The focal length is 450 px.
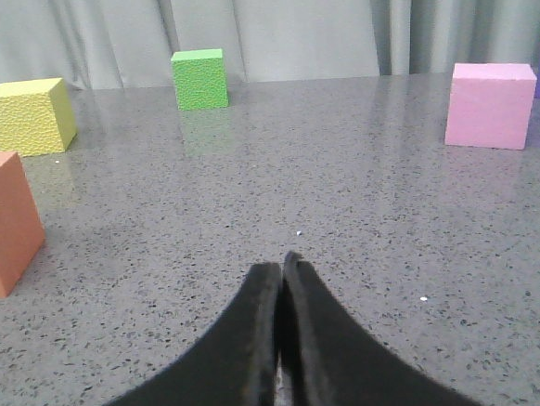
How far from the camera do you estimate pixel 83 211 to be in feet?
1.10

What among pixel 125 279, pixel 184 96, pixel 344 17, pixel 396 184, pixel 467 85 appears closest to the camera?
pixel 125 279

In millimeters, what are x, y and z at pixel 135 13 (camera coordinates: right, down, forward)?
(-185, -261, 628)

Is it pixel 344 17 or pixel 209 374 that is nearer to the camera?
pixel 209 374

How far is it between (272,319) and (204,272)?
0.555 feet

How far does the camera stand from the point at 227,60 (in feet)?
2.14

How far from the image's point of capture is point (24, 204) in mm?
279

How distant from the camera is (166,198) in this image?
0.34m

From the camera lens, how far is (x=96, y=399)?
0.615 ft

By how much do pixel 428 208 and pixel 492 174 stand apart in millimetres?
77

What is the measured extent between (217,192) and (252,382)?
284mm

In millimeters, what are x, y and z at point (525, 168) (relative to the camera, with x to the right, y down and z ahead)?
(195, -26, 345)

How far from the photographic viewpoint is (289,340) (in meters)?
0.10

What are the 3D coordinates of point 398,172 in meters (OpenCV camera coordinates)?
(0.101, -0.024, 0.356)

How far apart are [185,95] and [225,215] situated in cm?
27.8

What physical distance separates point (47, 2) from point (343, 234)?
588mm

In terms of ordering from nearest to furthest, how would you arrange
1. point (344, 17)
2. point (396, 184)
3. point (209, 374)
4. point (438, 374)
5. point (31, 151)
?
point (209, 374)
point (438, 374)
point (396, 184)
point (31, 151)
point (344, 17)

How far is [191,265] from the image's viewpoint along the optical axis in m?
0.26

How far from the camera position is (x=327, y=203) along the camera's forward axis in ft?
1.05

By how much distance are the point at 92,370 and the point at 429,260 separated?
0.18 meters

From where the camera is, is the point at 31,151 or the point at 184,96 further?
the point at 184,96

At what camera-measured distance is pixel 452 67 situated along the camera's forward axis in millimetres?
660

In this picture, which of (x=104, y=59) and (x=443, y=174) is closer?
(x=443, y=174)
